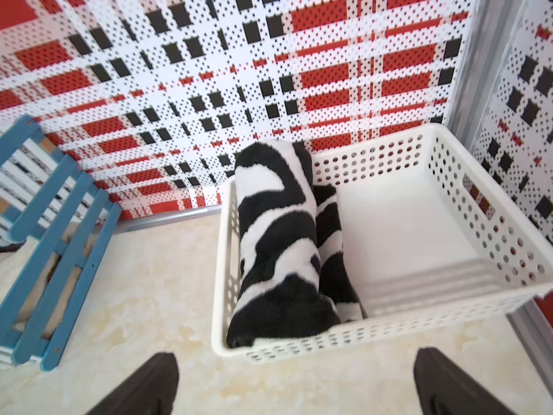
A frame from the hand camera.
Question: Would moving the gripper 5 in in its pointing direction leave it still before the white perforated basket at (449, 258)?
Answer: yes

Question: Would a move to the left bring the gripper in line with the white perforated basket?
Answer: no

